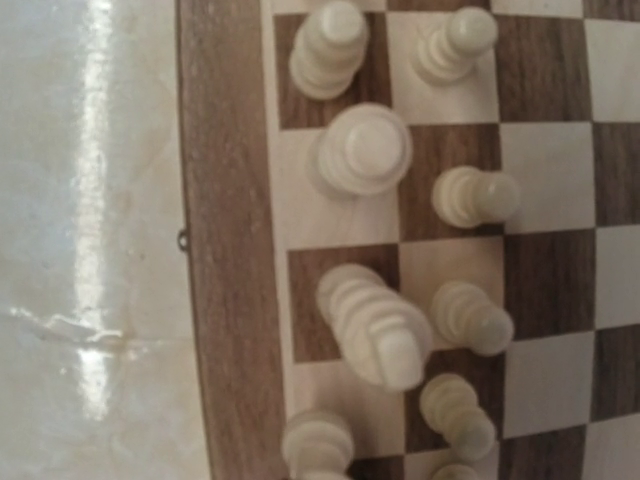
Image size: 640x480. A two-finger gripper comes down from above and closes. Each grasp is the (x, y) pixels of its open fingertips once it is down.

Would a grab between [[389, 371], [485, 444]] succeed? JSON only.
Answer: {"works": true}

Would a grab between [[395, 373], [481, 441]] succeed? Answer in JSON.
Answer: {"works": true}

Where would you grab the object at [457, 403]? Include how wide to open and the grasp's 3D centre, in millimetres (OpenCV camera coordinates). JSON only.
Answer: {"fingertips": [[421, 357], [444, 454]], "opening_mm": 30, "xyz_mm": [32, 45, 131]}

